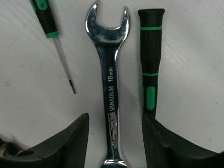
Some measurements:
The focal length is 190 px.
(1) How far off is the point at 114,154 from the silver wrench at 109,68? [mm]
Solution: 85
(2) The silver wrench at 109,68: more than 70 mm from the lens or not?
Solution: yes
(3) Could you figure out which of the point at 84,133 and the point at 168,27 is farther away?
Solution: point at 168,27
(4) Of the point at 186,143 and the point at 55,87, which has the smaller depth?
Solution: point at 186,143
(5) Measure the point at 186,143 to the point at 84,133, straight line. [mm]
Solution: 65
(6) What distance separates the point at 41,63 from the camera? [mm]
Solution: 157
(7) What is the distance between the point at 112,40 and the point at 41,63, measured point to point? [mm]
Solution: 62
(8) closest to cam between the point at 114,154 and the point at 112,40?
Solution: point at 112,40
